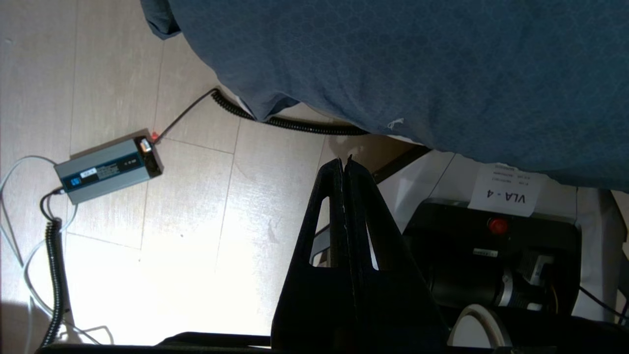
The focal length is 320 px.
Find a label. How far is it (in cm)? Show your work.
Pixel: (506, 193)
Endpoints: (475, 184), (537, 199)
Size in pixels = √((537 − 475)² + (199 − 184)²) = 64 px
True size ≈ 9.8 cm
Depth = focal length × true size ÷ size in pixels = 320 × 9.8 ÷ 64 = 49.0 cm
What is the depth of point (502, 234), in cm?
49.9
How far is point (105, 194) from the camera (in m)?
0.785
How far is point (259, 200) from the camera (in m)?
0.781
